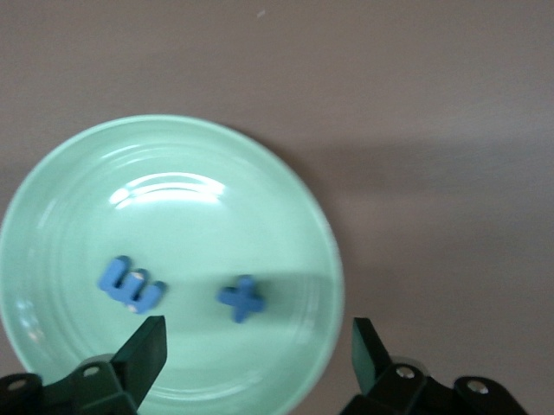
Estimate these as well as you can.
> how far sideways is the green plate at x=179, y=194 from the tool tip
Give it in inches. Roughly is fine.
2 left
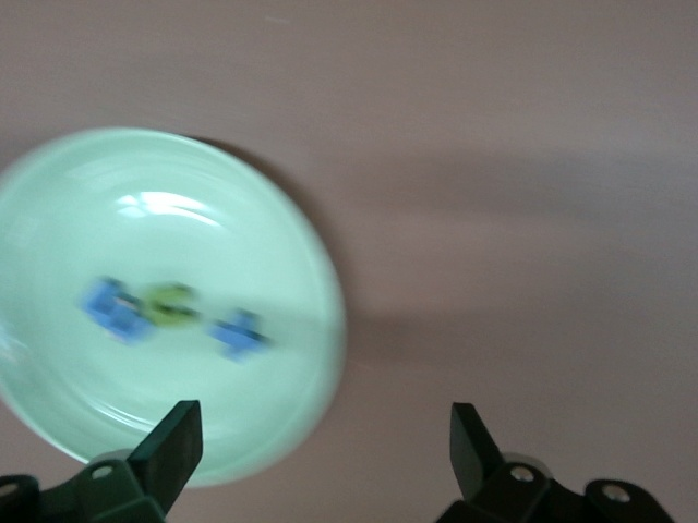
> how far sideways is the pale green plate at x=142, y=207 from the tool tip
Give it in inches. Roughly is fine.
4 left
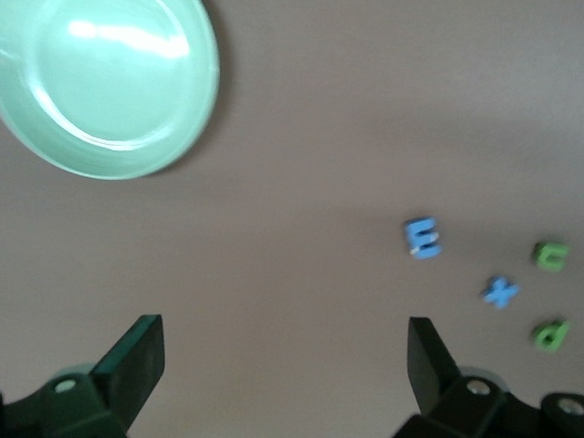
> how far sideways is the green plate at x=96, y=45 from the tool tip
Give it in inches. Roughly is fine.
7 left
